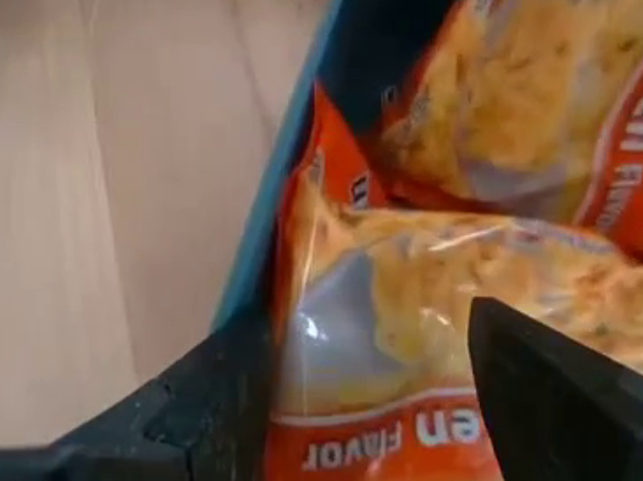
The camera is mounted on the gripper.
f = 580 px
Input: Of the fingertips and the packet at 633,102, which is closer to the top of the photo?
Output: The packet at 633,102.
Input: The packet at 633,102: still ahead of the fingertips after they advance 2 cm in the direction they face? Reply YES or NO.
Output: YES.
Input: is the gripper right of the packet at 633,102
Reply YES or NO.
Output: NO.
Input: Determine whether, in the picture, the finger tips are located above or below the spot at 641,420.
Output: Above.
